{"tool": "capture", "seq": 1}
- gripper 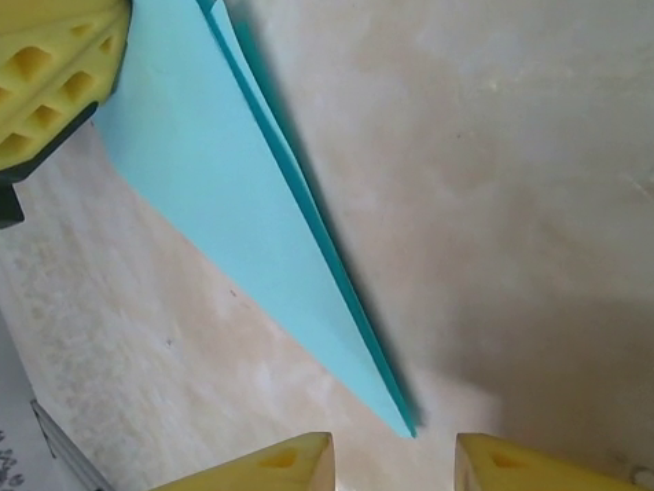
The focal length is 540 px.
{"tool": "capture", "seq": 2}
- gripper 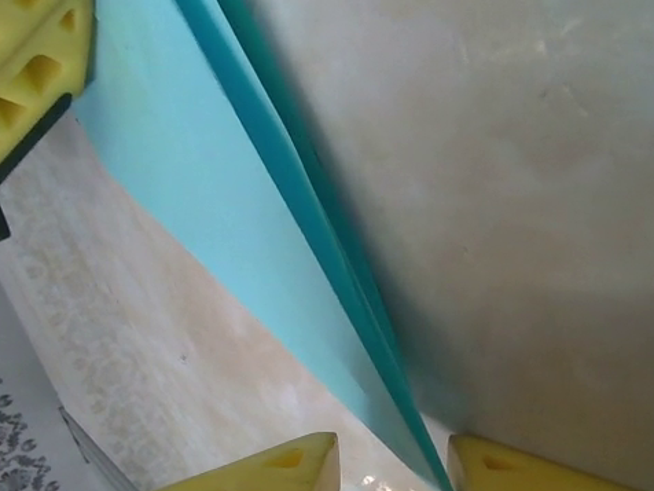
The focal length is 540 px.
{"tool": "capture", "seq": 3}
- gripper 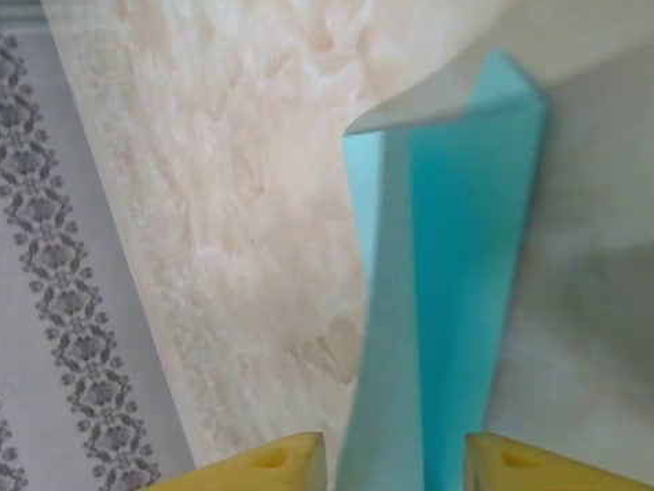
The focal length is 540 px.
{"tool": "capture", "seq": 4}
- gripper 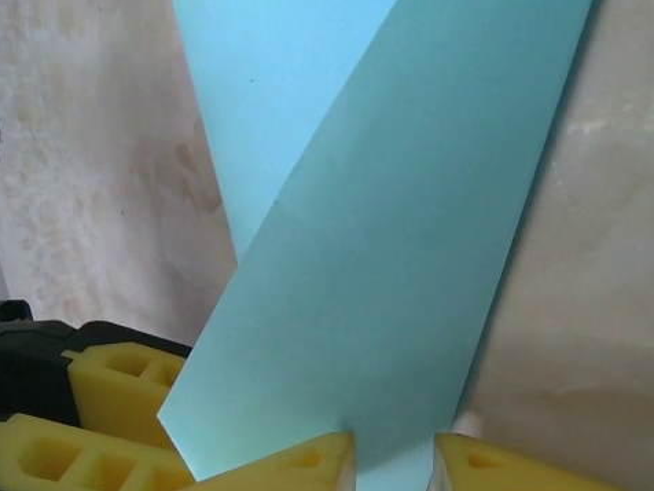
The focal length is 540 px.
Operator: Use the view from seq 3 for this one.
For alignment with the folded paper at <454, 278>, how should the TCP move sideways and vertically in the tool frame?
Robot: right by 0.014 meters / up by 0.012 meters
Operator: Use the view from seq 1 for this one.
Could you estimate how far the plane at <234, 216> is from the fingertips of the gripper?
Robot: approx. 0.073 meters
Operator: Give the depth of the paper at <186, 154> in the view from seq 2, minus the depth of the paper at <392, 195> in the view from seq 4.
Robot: 0.037 meters
